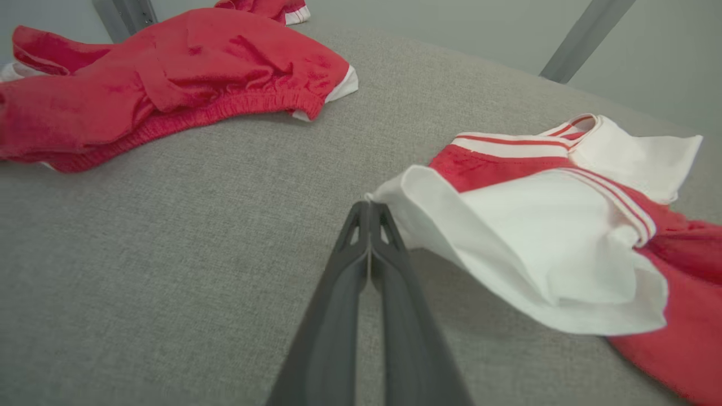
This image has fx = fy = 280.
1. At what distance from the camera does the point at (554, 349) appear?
It's 150 mm away.
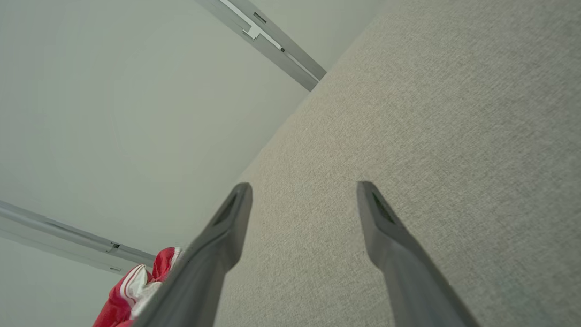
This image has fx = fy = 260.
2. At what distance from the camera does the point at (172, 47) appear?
It's 695 mm away.
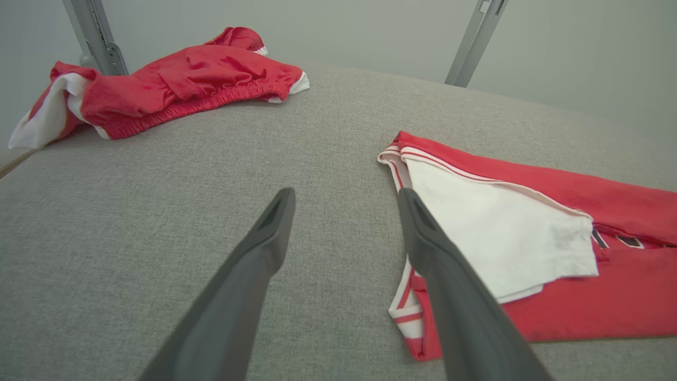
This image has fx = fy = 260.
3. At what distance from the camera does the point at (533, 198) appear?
It's 210 mm away.
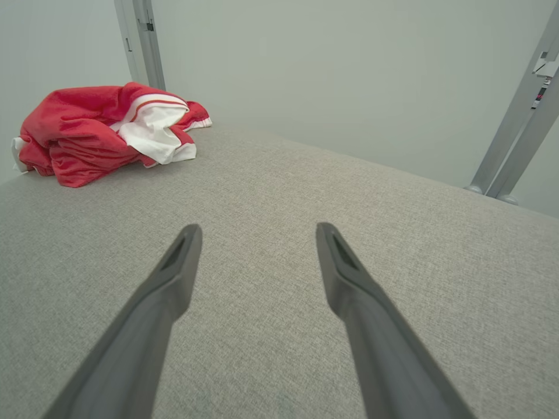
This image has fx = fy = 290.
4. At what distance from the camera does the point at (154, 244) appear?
It's 269 mm away.
